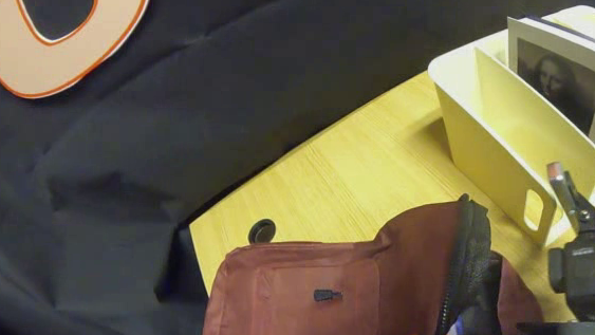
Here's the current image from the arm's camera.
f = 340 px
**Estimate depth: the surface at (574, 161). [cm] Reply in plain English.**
Roughly 30.1cm from the viewpoint.

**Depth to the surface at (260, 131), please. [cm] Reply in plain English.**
Close to 59.5cm.

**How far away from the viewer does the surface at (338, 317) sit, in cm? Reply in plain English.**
The depth is 34.7cm.

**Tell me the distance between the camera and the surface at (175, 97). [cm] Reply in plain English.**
Maybe 47.2cm.

